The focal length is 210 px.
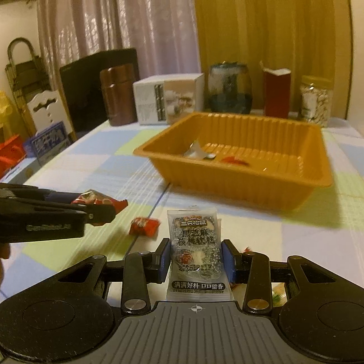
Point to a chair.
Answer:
(48, 112)

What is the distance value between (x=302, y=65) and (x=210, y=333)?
0.721 metres

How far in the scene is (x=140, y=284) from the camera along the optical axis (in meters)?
0.067

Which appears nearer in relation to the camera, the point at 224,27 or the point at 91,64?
the point at 224,27

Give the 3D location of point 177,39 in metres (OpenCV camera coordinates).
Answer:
(-0.049, -1.064, 1.301)

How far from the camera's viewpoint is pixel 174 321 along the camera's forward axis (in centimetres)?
4.9

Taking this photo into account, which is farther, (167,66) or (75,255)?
(167,66)

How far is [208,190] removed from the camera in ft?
1.002

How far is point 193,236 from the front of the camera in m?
0.139

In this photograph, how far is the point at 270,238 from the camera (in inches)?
8.75

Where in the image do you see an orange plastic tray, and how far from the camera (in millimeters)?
(242, 184), 260 millimeters

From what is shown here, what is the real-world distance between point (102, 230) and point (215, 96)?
461 mm

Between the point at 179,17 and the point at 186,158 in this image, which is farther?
the point at 179,17

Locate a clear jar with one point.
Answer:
[316, 101]

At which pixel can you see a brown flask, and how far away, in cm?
[118,95], 60.6 cm

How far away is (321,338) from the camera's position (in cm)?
3.3

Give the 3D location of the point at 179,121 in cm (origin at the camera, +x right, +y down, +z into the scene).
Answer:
(-0.6, -12.1, 41.1)

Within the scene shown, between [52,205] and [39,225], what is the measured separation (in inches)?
0.85

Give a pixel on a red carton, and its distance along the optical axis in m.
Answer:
[276,94], 0.476 m

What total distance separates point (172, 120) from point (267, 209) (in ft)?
1.362

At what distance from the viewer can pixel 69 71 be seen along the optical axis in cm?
83.2

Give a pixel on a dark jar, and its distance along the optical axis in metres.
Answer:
(229, 88), 0.521 metres

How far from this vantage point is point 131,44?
1401 mm
